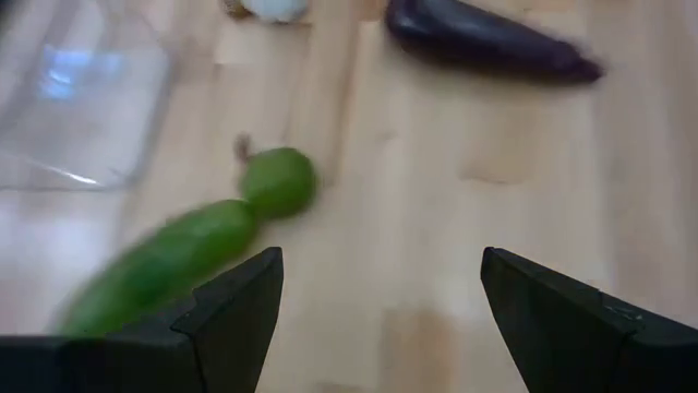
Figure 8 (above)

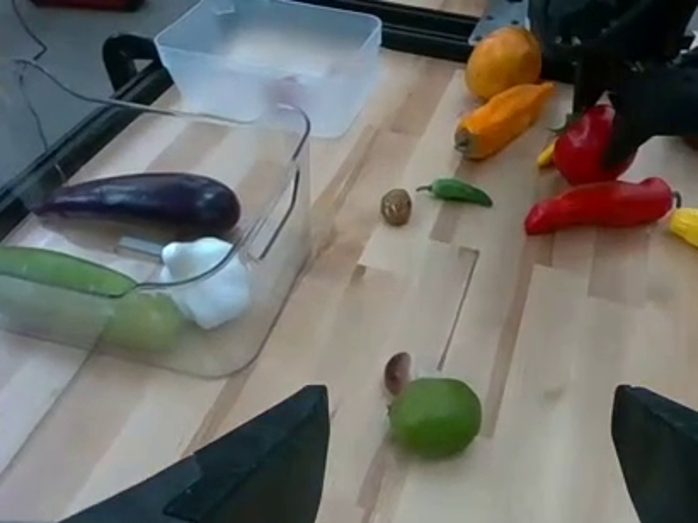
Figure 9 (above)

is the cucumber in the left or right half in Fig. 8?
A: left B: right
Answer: A
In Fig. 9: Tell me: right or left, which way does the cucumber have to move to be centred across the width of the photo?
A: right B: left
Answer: A
